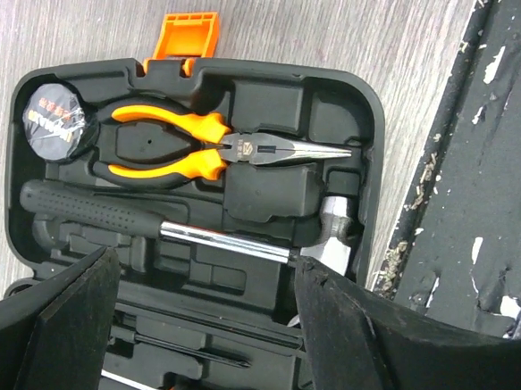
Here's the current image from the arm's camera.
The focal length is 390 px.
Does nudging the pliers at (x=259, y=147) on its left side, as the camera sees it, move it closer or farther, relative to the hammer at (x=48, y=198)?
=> farther
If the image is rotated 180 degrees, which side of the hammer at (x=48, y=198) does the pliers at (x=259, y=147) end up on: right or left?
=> left
